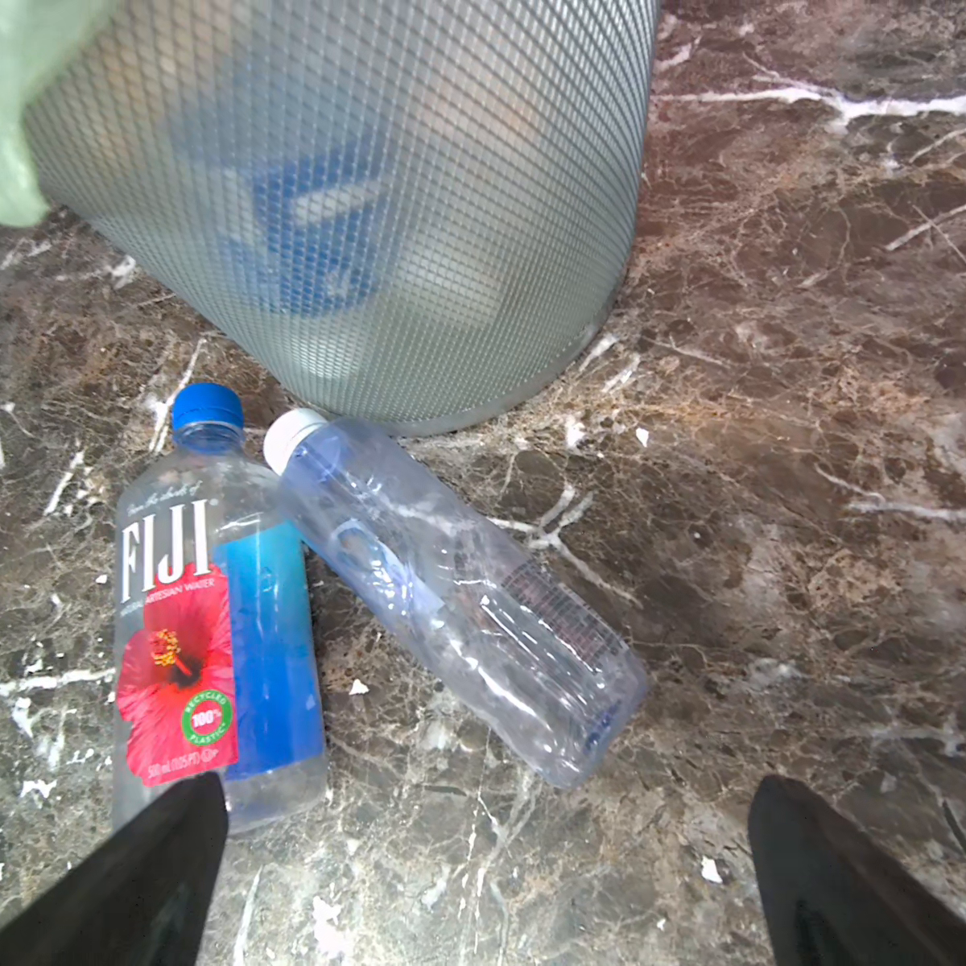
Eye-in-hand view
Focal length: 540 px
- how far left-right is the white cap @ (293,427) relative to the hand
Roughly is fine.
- Left 8 cm
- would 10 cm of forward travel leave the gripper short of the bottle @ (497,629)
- No
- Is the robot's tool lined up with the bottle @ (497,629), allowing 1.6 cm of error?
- No
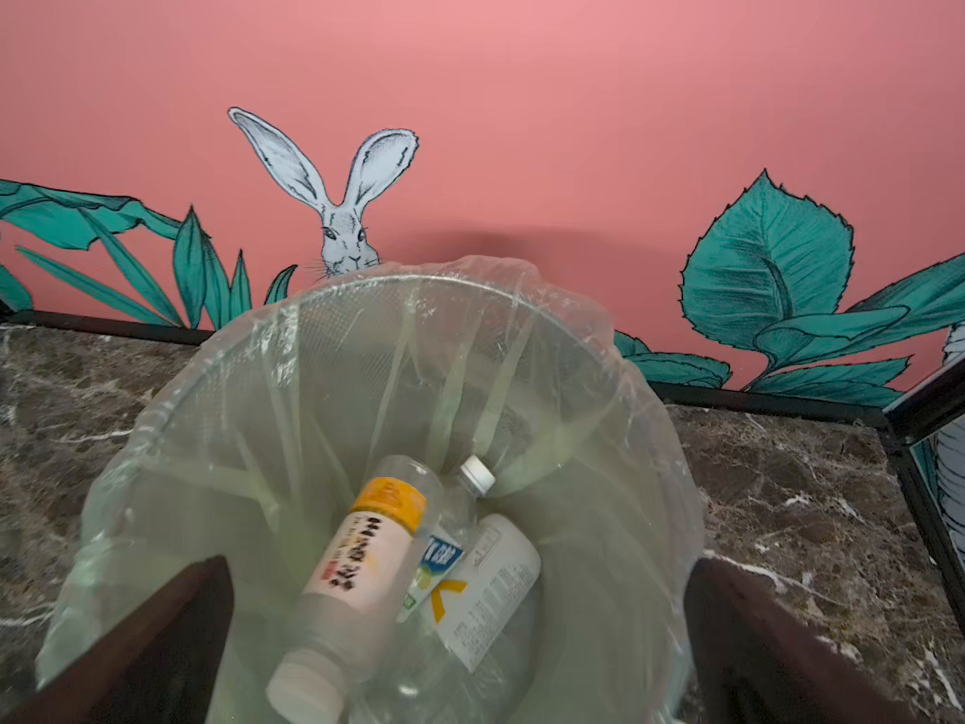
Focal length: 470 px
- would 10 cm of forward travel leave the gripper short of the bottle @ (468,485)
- Yes
